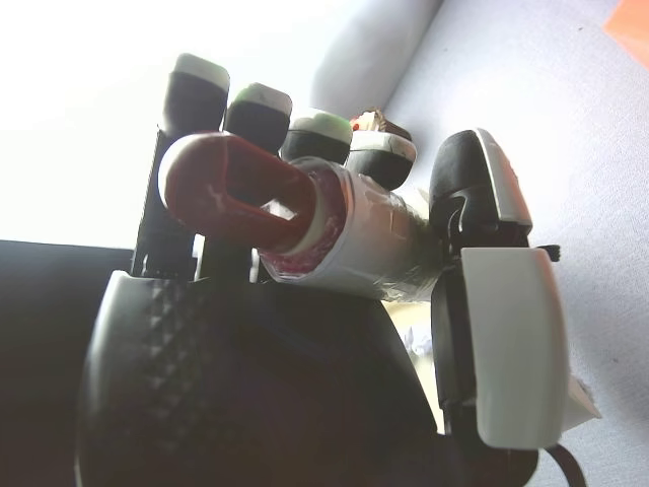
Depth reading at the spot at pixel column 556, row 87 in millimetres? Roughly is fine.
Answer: Around 275 millimeters.
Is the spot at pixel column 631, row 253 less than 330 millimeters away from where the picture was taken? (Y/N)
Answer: Y
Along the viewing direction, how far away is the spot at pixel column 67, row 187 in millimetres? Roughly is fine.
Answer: Looks like 484 millimeters.
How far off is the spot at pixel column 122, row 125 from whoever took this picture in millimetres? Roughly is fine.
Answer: It's about 454 millimeters away.
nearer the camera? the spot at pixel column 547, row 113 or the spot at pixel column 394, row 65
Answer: The spot at pixel column 547, row 113 is the nearer one.
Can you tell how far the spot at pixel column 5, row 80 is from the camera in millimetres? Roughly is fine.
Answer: Its depth is about 383 millimeters.
